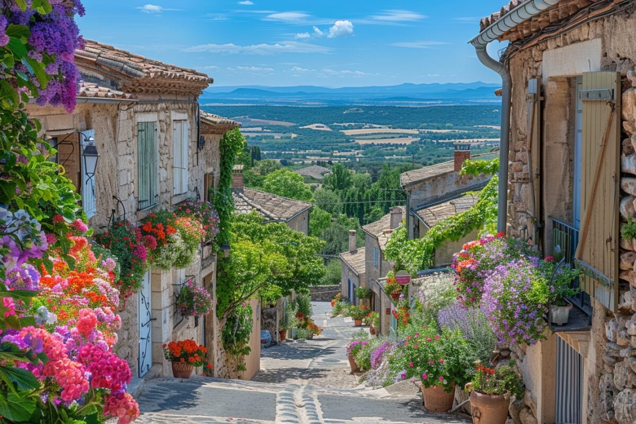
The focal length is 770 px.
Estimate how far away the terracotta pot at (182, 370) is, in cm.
1220.3
